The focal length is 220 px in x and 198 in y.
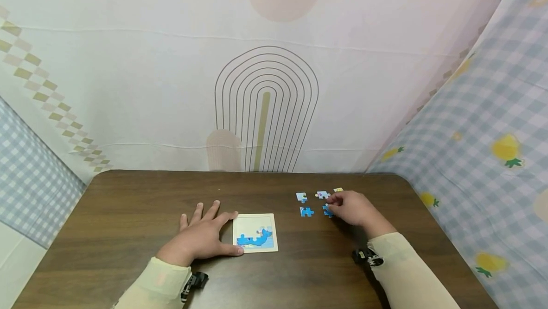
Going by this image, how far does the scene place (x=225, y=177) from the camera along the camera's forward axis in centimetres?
69.8

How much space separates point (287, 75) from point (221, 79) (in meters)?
0.141

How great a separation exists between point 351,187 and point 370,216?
0.781 ft

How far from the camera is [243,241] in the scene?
1.779 feet

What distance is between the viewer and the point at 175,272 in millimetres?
382

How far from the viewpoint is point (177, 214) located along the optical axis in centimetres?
57.1

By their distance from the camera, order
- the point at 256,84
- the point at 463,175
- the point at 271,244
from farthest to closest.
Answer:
the point at 463,175 > the point at 271,244 > the point at 256,84

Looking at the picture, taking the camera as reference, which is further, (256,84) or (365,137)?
(365,137)

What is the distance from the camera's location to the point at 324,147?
662 millimetres

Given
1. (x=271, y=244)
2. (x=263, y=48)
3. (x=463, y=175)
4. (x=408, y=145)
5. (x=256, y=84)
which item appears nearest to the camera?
(x=263, y=48)

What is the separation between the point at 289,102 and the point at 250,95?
0.095m

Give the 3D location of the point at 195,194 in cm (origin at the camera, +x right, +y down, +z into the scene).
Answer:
(-22.3, 12.7, 62.8)

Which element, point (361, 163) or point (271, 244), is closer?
point (271, 244)

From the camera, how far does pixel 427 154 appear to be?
0.721 m

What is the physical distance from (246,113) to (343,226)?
429mm

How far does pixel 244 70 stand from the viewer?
0.465 meters

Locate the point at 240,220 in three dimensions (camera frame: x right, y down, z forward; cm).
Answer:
(-8.8, 19.2, 58.5)

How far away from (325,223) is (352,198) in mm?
123

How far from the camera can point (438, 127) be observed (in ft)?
2.199

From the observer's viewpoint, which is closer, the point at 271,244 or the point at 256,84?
the point at 256,84

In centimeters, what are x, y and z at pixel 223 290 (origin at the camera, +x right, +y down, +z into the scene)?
(-10.6, 31.4, 46.1)

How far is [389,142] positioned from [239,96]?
0.482 m

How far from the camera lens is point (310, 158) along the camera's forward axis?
69.5 centimetres
